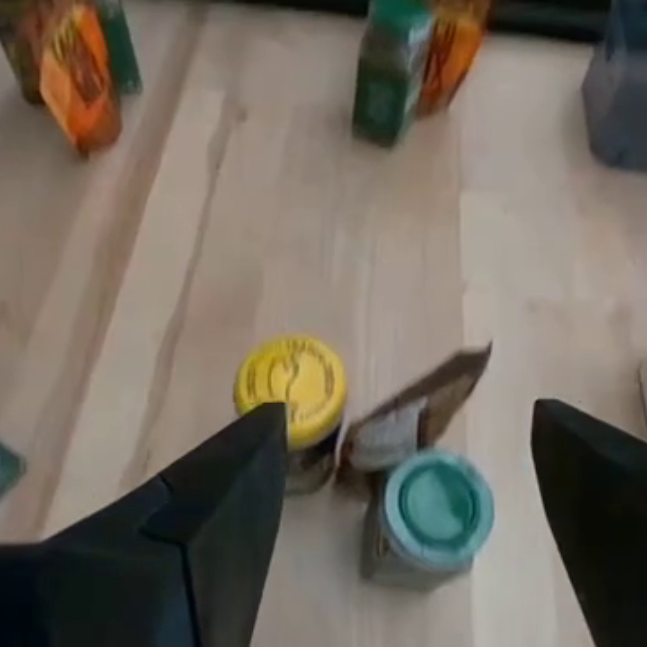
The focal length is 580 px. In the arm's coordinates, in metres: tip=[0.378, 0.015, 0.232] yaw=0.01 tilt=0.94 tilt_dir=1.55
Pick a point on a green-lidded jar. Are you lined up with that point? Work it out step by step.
Green-lidded jar: pixel (437, 509)
Where the gripper would land if lowered vertically: (351, 606)
Error right in the picture ≈ 0.029 m
Error up in the picture ≈ 0.022 m
Picture right, in the arm's axes = (cos(yaw), sin(yaw)) = (cos(0.01), sin(0.01)) = (1.000, 0.010)
Picture up, in the arm's axes = (-sin(yaw), cos(yaw)) = (-0.010, 1.000)
Move = error right × picture right + error up × picture up = 0.029 × (1.000, 0.010) + 0.022 × (-0.010, 1.000) = (0.029, 0.022) m
New position = tip + move = (0.378, 0.015) + (0.029, 0.022) = (0.407, 0.037) m
Distance to move = √(0.029² + 0.022²) = 0.036 m
Lined up (within 0.02 m)? 0.036 ≥ 0.02, so no
